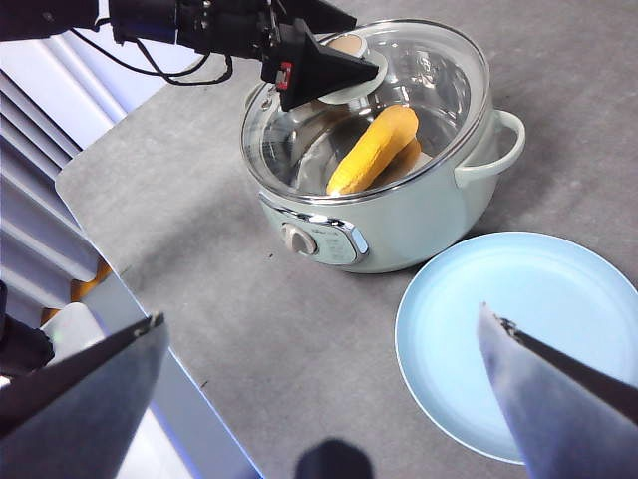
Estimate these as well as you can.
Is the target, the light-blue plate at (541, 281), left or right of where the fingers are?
right

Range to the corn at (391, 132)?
0.464 m

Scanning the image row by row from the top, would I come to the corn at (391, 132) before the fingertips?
yes

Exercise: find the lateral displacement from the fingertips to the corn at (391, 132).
right 0.067 m

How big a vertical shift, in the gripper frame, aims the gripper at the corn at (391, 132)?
up 0.006 m

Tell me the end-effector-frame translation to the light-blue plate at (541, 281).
right 0.195 m / down 0.112 m / forward 0.250 m

